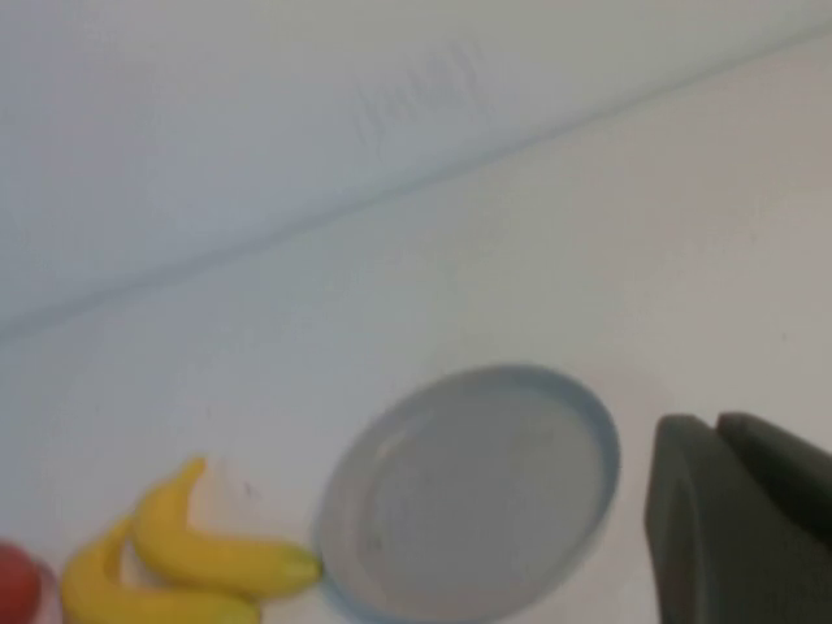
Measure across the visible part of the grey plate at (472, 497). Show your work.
Actual size ≈ 19.9 cm
Edge pixels: (326, 566), (615, 431)
Size in the image = √((615 − 326)² + (566 − 431)²) = 319 px
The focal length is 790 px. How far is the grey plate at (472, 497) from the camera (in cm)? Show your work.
Depth = focal length × actual size ÷ size in the image = 790 × 19.9 ÷ 319 = 49.3 cm
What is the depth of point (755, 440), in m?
0.106
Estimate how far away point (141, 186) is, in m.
0.902
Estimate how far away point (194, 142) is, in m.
0.872
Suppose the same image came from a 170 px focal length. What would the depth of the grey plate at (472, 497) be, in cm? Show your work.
Depth = focal length × actual size ÷ size in the image = 170 × 19.9 ÷ 319 = 10.6 cm
